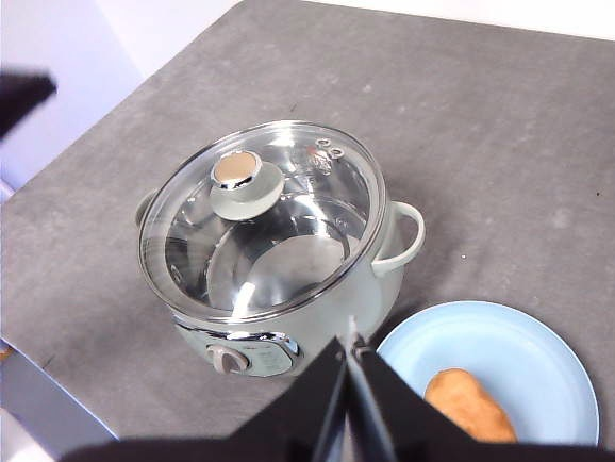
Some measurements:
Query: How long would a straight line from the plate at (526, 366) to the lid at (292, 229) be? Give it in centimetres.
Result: I get 29.8 cm.
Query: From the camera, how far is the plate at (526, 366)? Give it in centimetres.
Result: 44.6 cm, roughly.
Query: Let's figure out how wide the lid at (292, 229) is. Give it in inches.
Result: Something like 9.5 in.
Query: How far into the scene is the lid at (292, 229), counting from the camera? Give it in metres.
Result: I'd estimate 0.575 m.
